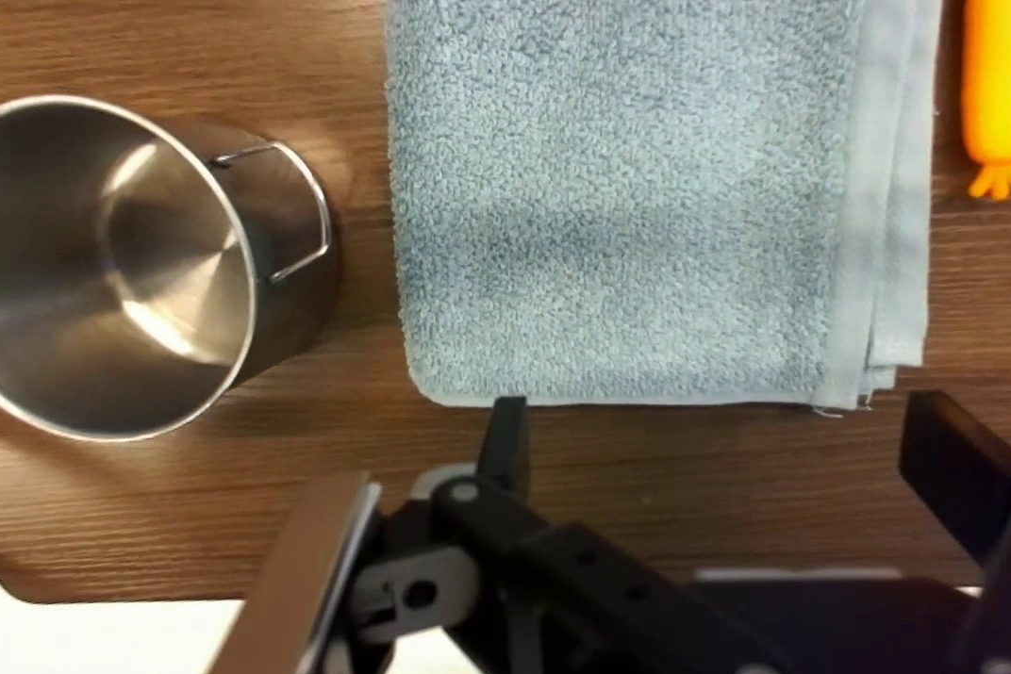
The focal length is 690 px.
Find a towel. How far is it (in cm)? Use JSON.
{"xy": [659, 234], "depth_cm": 21.7}
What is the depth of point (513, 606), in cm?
9.4
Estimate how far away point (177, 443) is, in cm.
27.3
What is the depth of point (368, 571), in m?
0.103
